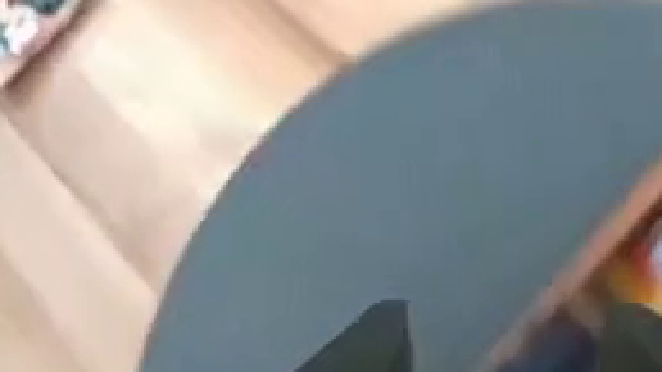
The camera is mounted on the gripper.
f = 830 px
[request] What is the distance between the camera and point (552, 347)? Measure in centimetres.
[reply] 25.9
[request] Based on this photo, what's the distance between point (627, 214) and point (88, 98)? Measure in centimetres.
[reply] 28.0
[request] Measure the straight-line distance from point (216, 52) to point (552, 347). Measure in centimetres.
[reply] 22.9
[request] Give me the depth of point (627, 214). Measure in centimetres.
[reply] 26.9
